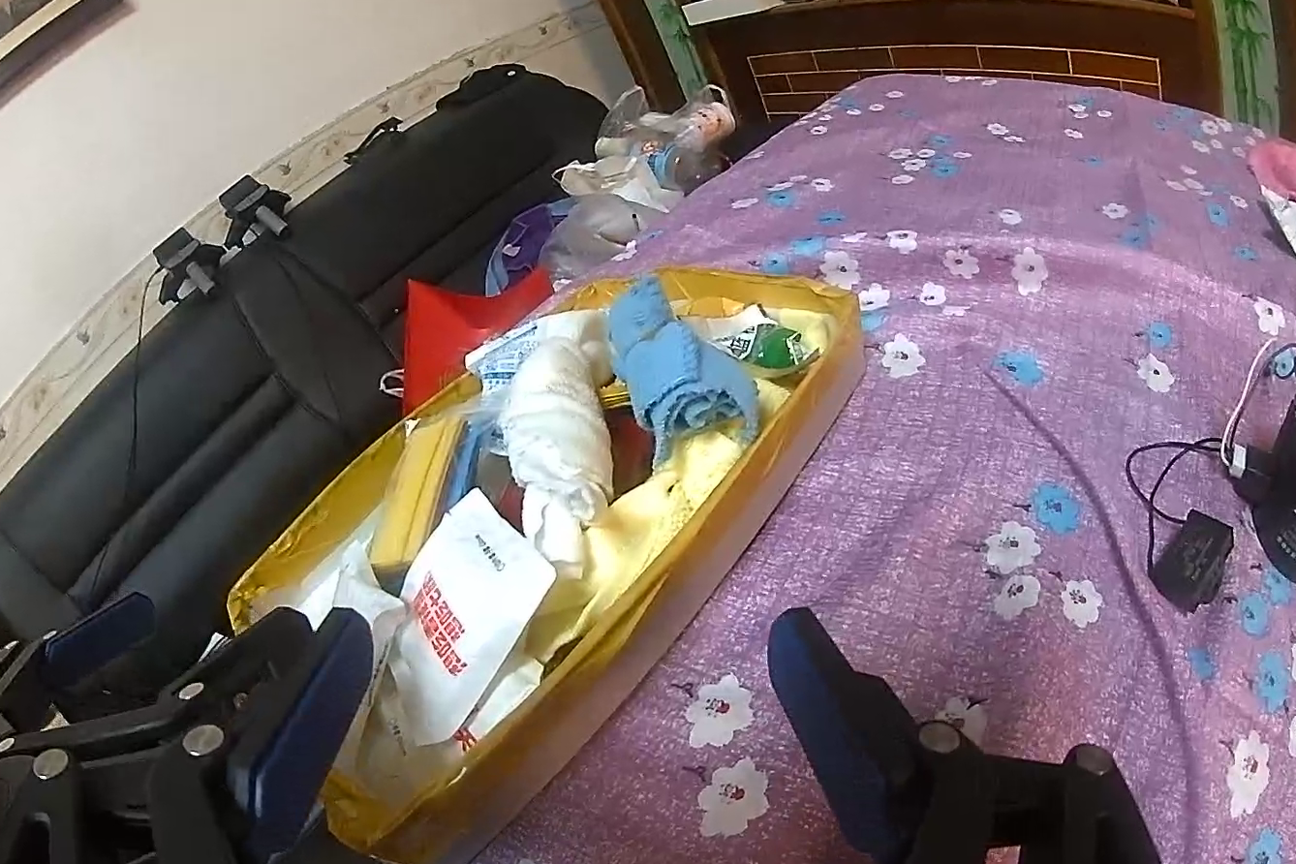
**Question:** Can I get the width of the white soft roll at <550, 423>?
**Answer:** roughly 0.037 meters

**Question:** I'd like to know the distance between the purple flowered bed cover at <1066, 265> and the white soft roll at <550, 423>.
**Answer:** It's about 0.291 meters.

